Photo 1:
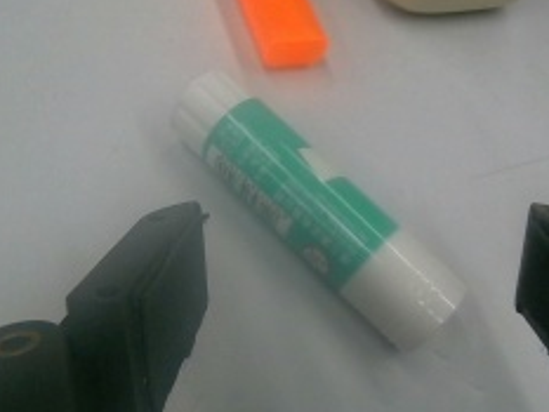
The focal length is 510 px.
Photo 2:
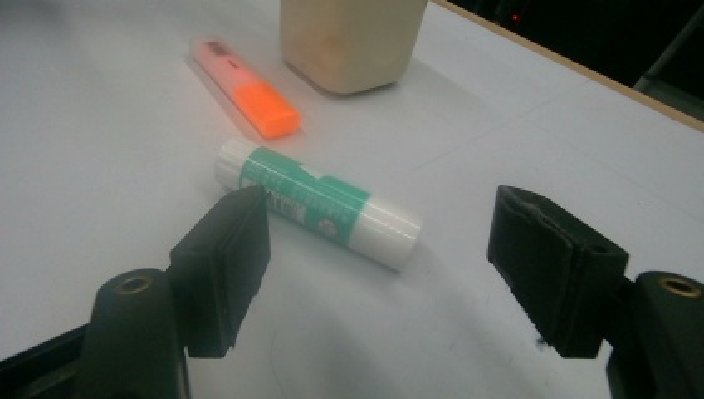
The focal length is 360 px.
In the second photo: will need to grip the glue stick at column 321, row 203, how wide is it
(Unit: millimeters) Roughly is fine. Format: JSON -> {"result_mm": 24}
